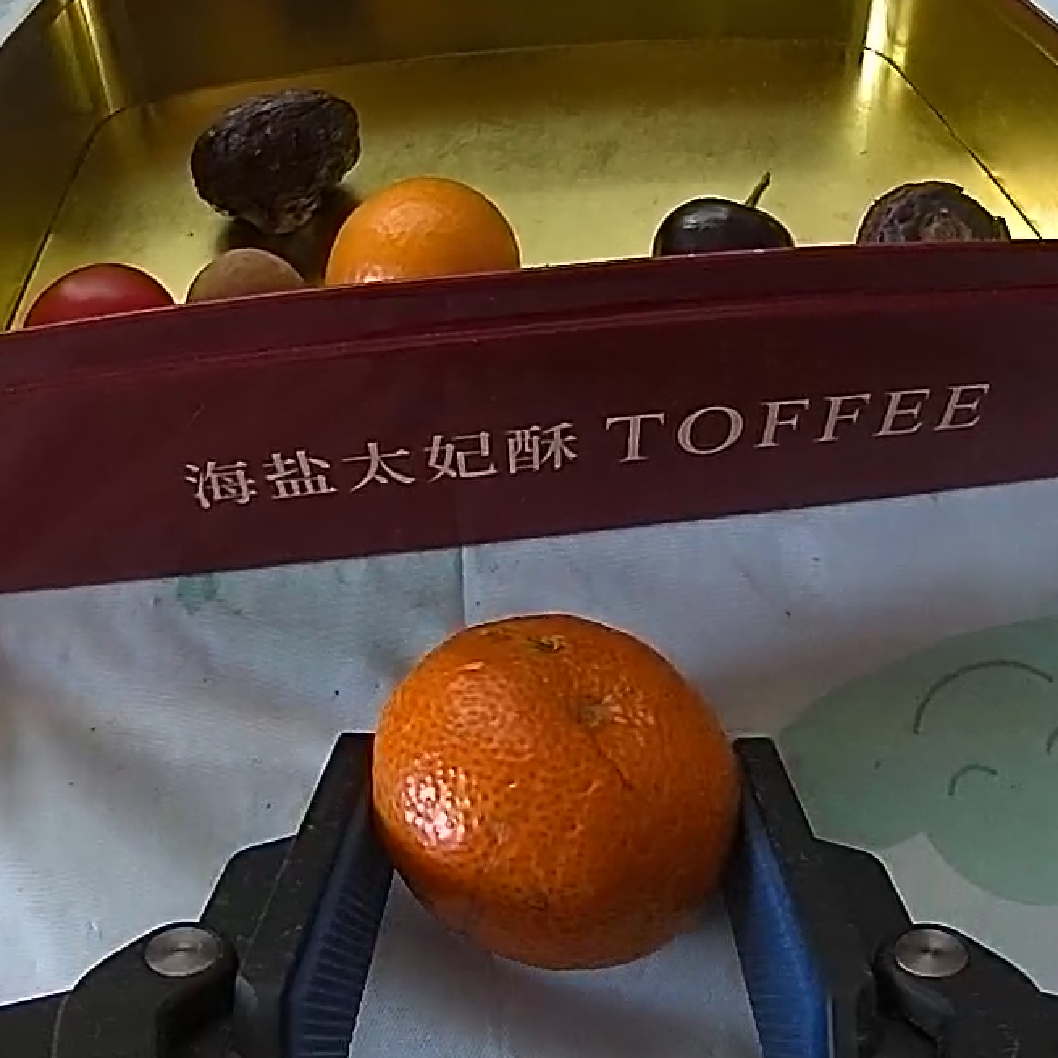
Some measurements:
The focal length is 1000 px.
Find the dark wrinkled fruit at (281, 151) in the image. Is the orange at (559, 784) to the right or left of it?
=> right
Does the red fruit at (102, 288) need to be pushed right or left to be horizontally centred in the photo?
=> right
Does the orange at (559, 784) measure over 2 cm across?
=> yes
